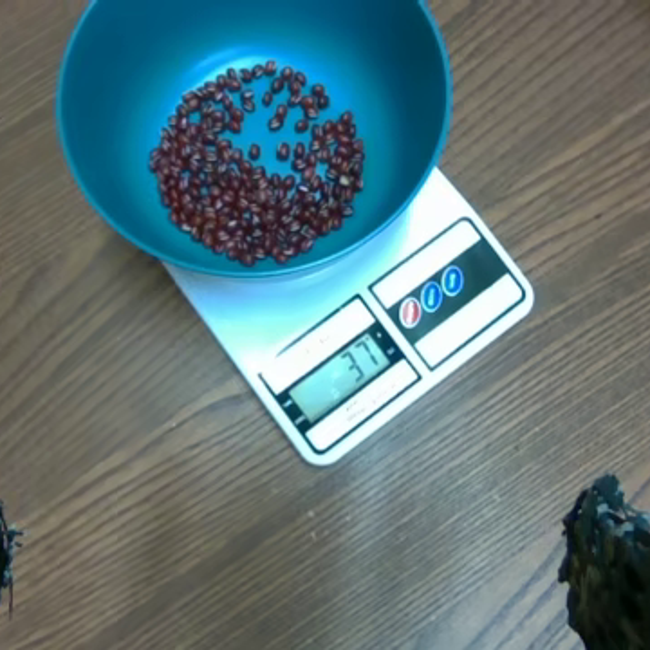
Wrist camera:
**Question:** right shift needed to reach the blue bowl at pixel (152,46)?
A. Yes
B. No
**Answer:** B. No

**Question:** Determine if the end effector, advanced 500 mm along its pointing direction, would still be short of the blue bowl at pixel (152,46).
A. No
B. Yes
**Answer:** A. No

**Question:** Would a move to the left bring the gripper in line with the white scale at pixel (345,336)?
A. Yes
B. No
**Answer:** B. No

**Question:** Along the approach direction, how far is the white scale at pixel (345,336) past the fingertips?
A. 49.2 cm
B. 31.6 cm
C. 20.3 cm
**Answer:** C. 20.3 cm

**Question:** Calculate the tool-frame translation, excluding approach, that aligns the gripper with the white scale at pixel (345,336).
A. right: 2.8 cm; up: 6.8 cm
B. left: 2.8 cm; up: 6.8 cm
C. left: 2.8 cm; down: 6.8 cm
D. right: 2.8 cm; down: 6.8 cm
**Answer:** D. right: 2.8 cm; down: 6.8 cm

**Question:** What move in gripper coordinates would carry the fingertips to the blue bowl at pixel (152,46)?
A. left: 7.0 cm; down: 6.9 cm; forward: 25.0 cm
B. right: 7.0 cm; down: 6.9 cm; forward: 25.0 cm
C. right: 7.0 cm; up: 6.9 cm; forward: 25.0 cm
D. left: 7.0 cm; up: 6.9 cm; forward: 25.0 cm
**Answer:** D. left: 7.0 cm; up: 6.9 cm; forward: 25.0 cm

